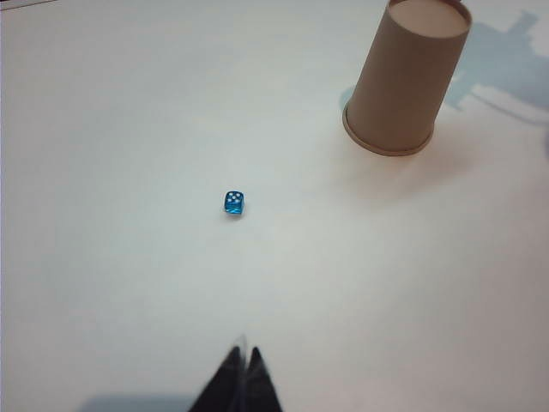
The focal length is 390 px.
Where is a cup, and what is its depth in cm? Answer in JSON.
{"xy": [405, 79], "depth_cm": 24.9}
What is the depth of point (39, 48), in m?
0.346
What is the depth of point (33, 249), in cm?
24.3
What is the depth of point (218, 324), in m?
0.223
